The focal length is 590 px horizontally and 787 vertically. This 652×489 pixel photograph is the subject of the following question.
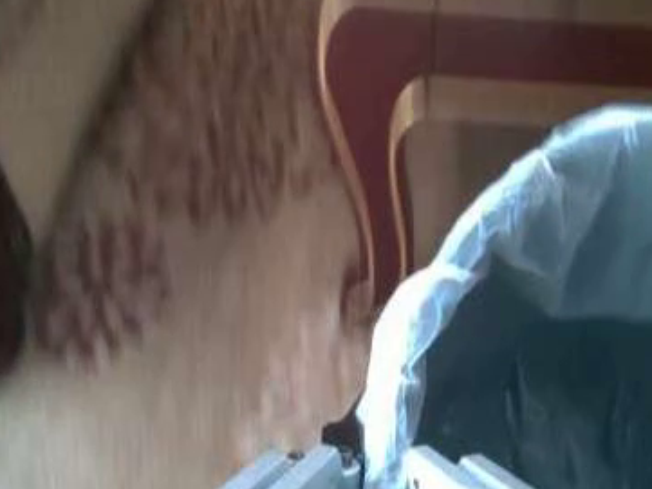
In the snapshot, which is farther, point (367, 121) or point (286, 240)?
point (286, 240)

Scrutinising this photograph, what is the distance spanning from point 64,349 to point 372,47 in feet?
1.935

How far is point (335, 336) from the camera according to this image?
89.6cm

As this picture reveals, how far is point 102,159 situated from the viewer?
104.8 centimetres

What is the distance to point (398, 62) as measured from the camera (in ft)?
1.938

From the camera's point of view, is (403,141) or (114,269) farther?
(114,269)

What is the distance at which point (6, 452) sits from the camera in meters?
0.799

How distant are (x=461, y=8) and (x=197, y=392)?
544mm

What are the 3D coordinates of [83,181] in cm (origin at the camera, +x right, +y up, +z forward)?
(-42.1, 8.2, 102.7)

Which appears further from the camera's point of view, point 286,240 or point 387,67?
point 286,240

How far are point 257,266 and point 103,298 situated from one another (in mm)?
242

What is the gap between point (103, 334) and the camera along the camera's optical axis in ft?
2.943

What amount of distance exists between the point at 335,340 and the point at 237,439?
0.184 metres

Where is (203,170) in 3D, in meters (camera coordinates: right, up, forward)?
(-0.213, 0.096, 1.022)

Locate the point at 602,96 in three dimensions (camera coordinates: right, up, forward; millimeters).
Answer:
(276, 111, 582)

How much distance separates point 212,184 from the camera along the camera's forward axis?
3.307ft

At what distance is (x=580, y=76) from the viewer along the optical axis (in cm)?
57.5

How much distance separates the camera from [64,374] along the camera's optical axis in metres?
0.858

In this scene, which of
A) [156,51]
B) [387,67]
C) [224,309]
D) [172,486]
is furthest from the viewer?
[156,51]

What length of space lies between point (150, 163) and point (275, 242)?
0.257 m

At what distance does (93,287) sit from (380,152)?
51.8 cm

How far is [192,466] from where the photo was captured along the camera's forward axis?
0.784m

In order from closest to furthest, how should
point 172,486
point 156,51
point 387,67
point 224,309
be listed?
point 387,67, point 172,486, point 224,309, point 156,51
